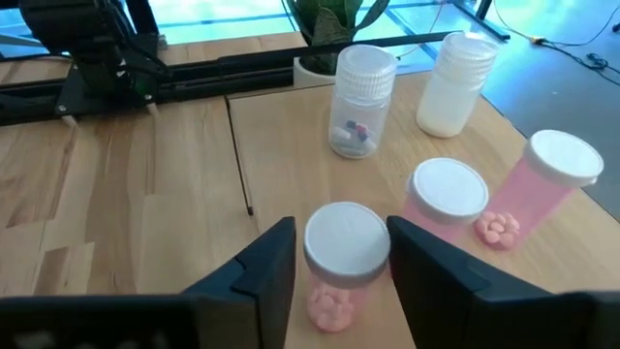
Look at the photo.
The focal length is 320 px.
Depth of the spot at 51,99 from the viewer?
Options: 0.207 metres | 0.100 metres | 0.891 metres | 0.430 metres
0.430 metres
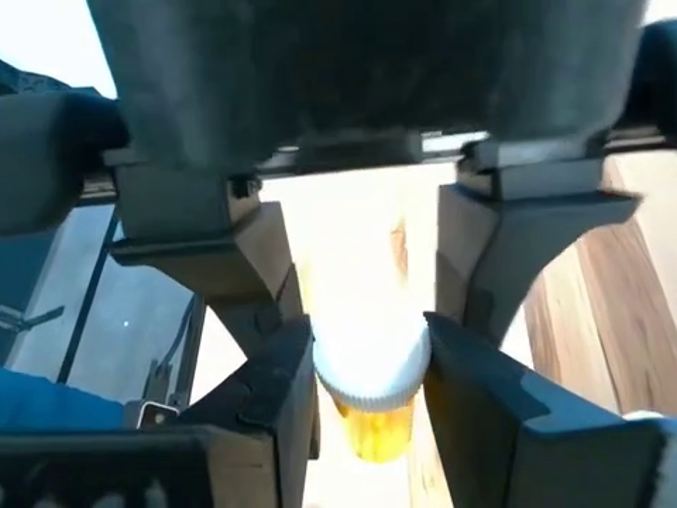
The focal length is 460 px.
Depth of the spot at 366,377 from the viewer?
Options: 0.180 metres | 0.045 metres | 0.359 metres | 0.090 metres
0.090 metres
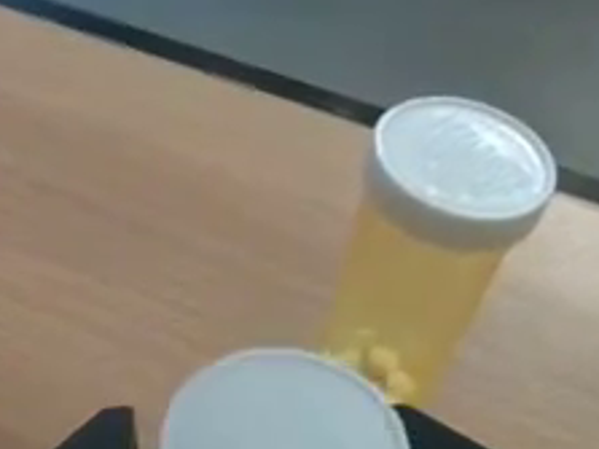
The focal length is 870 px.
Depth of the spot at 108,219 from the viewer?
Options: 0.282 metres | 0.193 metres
0.193 metres
